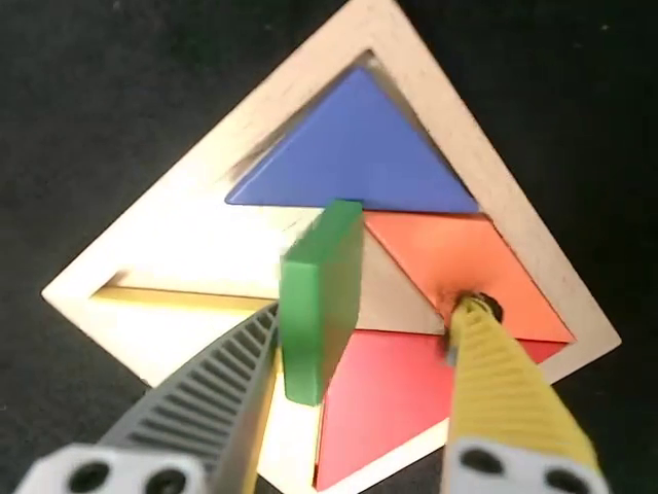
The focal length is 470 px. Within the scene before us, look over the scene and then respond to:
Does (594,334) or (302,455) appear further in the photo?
(302,455)

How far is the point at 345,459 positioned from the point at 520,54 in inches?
5.20

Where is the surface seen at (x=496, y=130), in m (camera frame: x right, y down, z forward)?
(0.046, -0.028, 0.120)

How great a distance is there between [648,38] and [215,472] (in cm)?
13.2

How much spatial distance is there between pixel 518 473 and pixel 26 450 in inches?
6.79

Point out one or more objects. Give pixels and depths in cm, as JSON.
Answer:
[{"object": "wooden tray", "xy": [491, 201], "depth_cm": 12.0}, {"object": "red triangle", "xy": [380, 401], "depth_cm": 14.6}, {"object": "large blue triangle", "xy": [355, 154], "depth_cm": 11.7}]

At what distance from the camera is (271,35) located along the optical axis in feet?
0.366

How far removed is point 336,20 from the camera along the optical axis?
104 mm

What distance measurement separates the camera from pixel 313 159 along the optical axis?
11.8 cm

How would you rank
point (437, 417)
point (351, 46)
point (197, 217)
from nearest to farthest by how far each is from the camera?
point (351, 46) < point (197, 217) < point (437, 417)

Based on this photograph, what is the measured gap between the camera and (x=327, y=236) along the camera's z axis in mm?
103

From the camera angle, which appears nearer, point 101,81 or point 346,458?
point 101,81

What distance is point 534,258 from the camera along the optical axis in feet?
0.414

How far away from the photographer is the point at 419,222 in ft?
0.400

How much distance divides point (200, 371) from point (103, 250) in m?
0.053

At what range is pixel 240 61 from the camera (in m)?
0.114

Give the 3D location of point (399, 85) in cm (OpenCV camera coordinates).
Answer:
(1.9, -3.6, 11.0)

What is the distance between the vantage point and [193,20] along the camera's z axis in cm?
11.1
